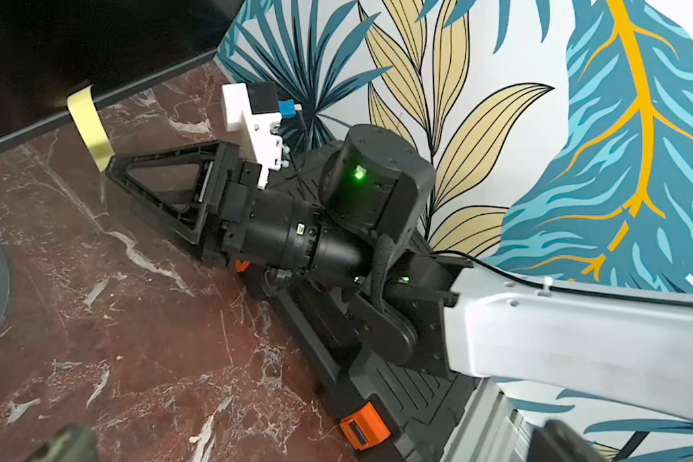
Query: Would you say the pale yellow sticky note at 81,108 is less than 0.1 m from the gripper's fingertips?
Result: No.
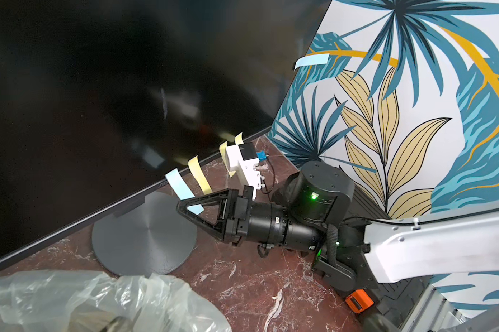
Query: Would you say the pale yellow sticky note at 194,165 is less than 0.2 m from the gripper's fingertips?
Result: No.
